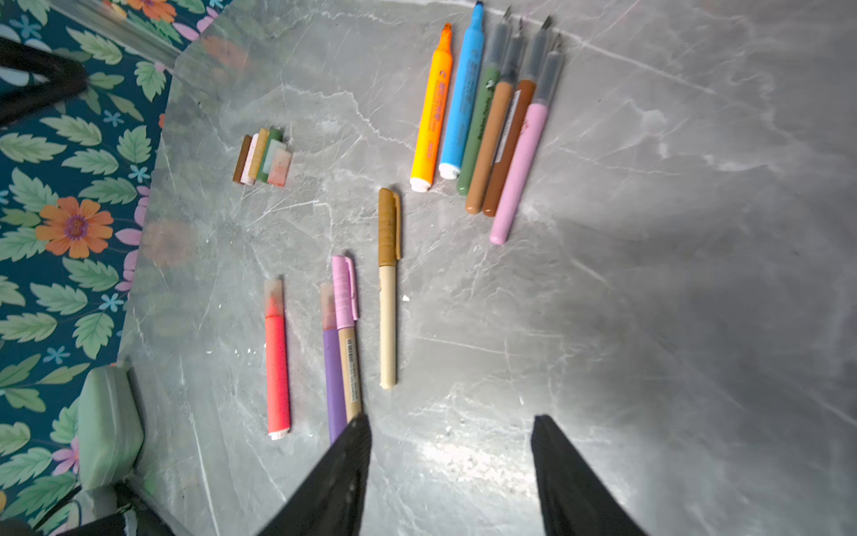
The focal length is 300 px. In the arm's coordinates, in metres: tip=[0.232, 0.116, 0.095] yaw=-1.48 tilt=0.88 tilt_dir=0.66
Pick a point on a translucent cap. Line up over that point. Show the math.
Translucent cap: pixel (333, 380)
Spot straight below the gripper: (531, 390)
Error right in the image ≈ -0.145 m
Error up in the image ≈ -0.003 m
Image right, in the arm's axes = (cos(yaw), sin(yaw)) = (cos(-1.48), sin(-1.48)) = (0.091, -0.996)
Image up, in the arm's axes = (-sin(yaw), cos(yaw)) = (0.996, 0.091)
Move = error right · image right + error up · image up = -0.145 · (0.091, -0.996) + (-0.003) · (0.996, 0.091) = (-0.016, 0.144) m
Goal = tip + move = (0.232, 0.116) + (-0.016, 0.144) = (0.216, 0.260) m
Distance to move = √((-0.016)² + 0.144²) = 0.145 m
Lined up to begin with (within 0.02 m)? 0.145 ≥ 0.02, so no
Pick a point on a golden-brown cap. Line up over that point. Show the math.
Golden-brown cap: pixel (387, 229)
Spot straight below the gripper: (531, 390)
Error right in the image ≈ -0.096 m
Error up in the image ≈ 0.100 m
Image right, in the arm's axes = (cos(yaw), sin(yaw)) = (cos(-1.48), sin(-1.48)) = (0.091, -0.996)
Image up, in the arm's axes = (-sin(yaw), cos(yaw)) = (0.996, 0.091)
Move = error right · image right + error up · image up = -0.096 · (0.091, -0.996) + 0.100 · (0.996, 0.091) = (0.091, 0.105) m
Goal = tip + move = (0.232, 0.116) + (0.091, 0.105) = (0.323, 0.221) m
Distance to move = √(0.091² + 0.105²) = 0.139 m
Lined up to begin with (within 0.02 m)? 0.139 ≥ 0.02, so no
